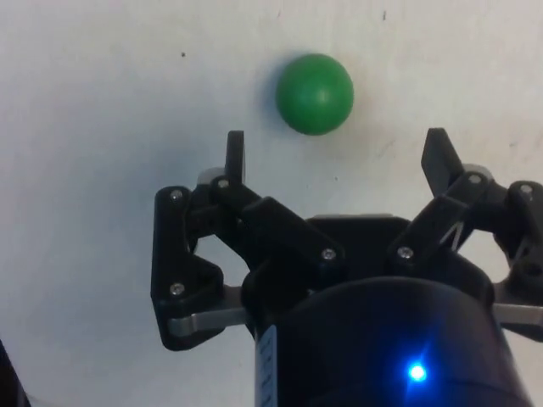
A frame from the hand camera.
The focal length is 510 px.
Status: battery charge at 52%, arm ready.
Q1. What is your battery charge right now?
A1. My battery charge is at 52%.

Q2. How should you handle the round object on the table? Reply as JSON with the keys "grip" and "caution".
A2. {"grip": "Centre the open fingers around it and close them gently on opposite sides.", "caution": "Avoid nudging it on the way in, as it may roll away."}

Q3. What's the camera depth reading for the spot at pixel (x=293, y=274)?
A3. I'd estimate 5.6 in.

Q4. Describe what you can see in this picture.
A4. A green ball sits on a pale, lightly marked surface just beyond the open fingers of my black gripper, which has a glowing blue light on it.

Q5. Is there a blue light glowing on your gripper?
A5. Yes, a blue light is glowing on my gripper.

